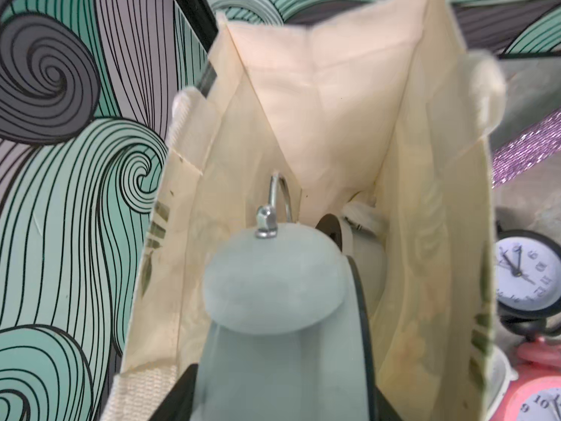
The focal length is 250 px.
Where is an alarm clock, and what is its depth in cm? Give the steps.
Pixel: (538, 282)
Endpoints: (536, 233), (540, 334)
Span in the image = sqrt((540 - 536)**2 + (334 - 233)**2) = 101 px
True span ~ 10.3 cm
Depth = focal length * true span / span in the image = 250 * 10.3 / 101 = 25.5 cm
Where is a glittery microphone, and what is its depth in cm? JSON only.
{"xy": [518, 152], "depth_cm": 29.0}
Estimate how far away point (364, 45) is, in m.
0.147
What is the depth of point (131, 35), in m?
0.326
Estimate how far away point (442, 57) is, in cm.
12.3
